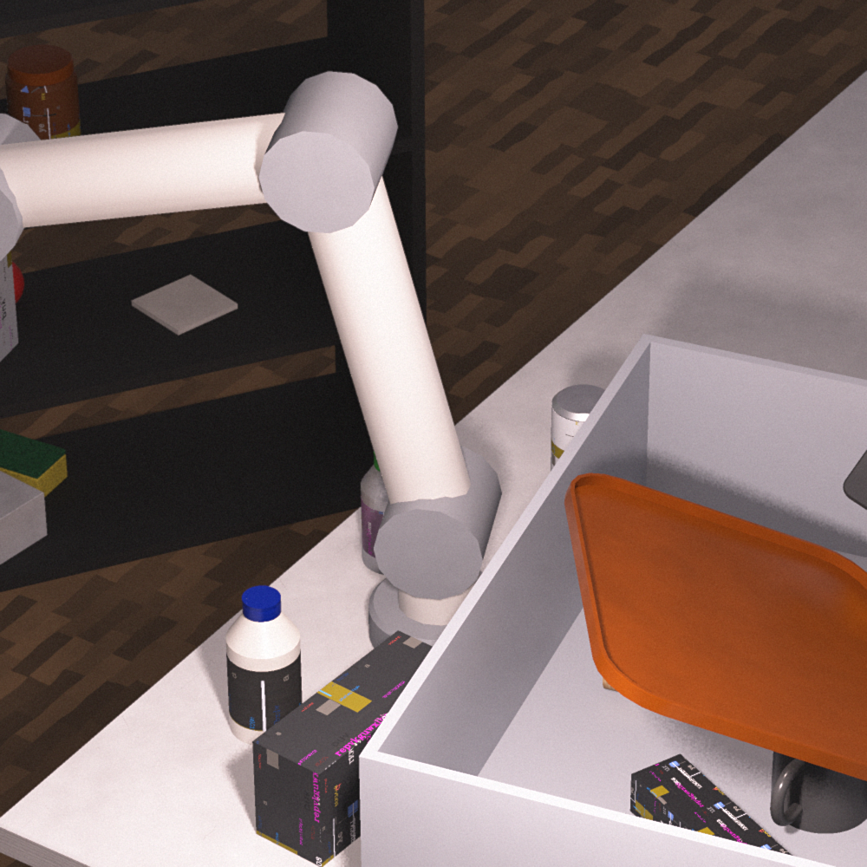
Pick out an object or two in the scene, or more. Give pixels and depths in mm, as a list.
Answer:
- bottle [262,665]: 2856 mm

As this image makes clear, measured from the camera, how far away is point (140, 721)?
2.926 meters

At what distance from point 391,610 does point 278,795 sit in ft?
0.867

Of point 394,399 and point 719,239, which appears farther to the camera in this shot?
point 719,239

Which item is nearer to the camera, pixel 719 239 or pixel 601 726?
pixel 601 726

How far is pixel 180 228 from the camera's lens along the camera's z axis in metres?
4.778

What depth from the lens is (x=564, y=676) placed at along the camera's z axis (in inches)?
116.81

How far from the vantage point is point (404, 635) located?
2867 millimetres

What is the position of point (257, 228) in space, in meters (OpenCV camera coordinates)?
(-0.204, -0.237, 4.302)

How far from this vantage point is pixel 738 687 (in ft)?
8.751

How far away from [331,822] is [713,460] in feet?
1.745

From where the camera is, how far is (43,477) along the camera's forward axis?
4.230 metres

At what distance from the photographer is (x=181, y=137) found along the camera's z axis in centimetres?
280.5

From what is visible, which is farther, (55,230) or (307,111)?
(55,230)

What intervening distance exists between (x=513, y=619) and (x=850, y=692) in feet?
0.929

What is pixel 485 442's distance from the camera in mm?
3252

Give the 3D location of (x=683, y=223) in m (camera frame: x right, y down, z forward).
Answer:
(0.321, -0.270, 4.782)

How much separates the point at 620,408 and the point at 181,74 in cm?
125.2
